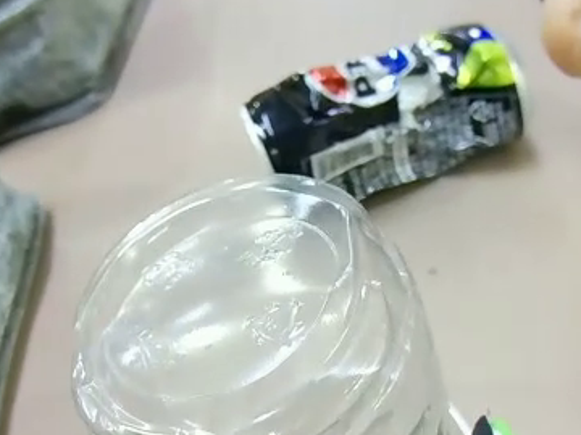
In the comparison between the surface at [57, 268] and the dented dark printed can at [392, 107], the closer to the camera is the dented dark printed can at [392, 107].
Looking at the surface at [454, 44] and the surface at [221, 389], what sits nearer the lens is the surface at [221, 389].
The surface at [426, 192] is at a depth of 23.6 cm.
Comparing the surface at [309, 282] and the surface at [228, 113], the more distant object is the surface at [228, 113].
